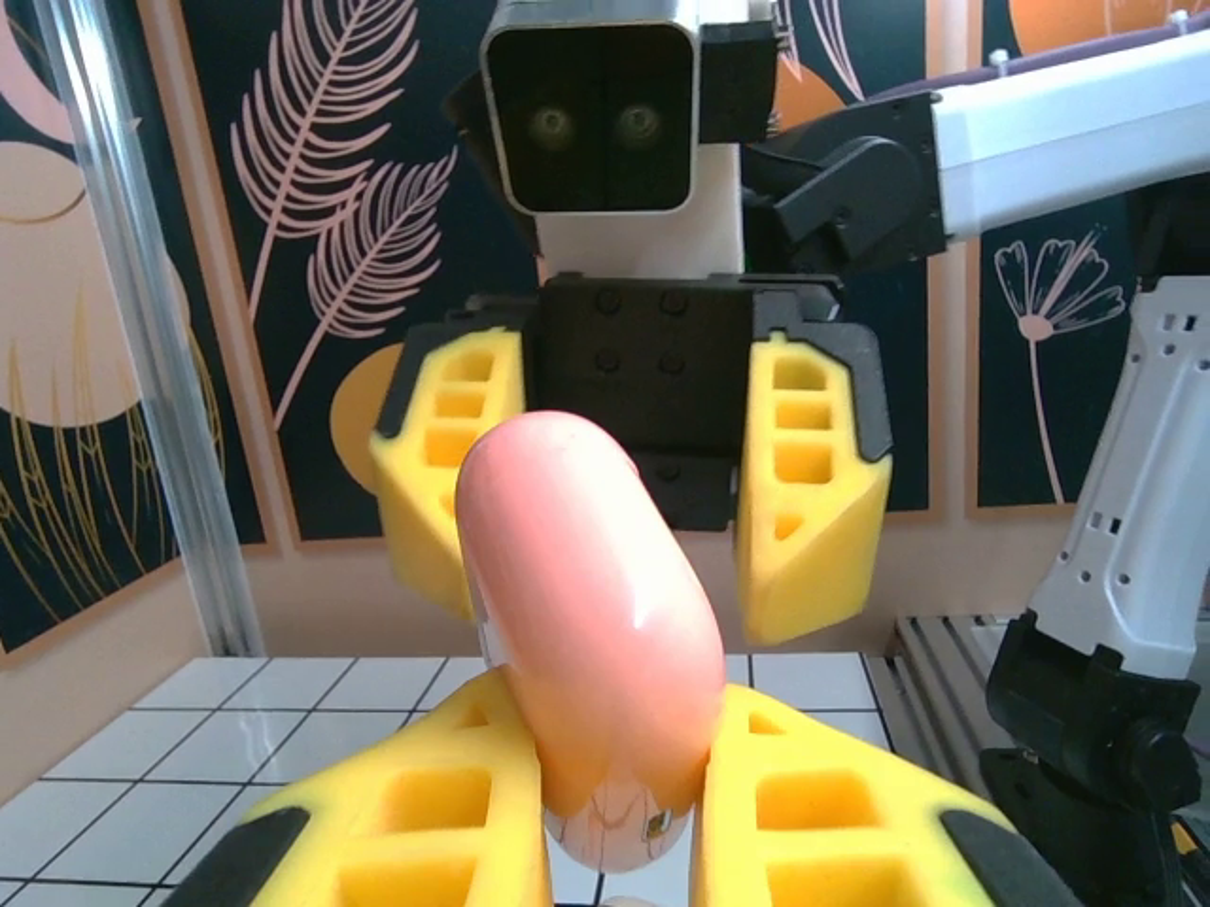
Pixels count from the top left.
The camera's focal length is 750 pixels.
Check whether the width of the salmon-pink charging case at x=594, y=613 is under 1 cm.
nope
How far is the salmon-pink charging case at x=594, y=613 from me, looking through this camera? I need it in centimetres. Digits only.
7
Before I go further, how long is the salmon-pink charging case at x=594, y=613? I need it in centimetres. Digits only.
5
